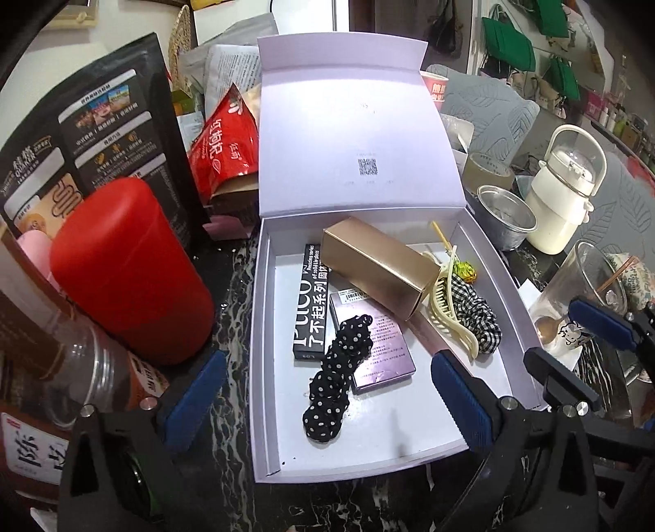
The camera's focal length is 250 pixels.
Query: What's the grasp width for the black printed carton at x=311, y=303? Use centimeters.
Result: The black printed carton at x=311, y=303: about 2.4 centimeters.
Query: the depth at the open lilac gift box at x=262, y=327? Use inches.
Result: About 7.2 inches.
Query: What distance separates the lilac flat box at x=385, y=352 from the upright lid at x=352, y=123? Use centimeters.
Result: ~23.4 centimeters
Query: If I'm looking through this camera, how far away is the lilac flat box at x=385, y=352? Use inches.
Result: Somewhere near 7.4 inches.
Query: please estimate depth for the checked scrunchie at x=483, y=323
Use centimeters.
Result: 18.2 centimeters, roughly.
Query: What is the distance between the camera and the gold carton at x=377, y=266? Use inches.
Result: About 7.6 inches.
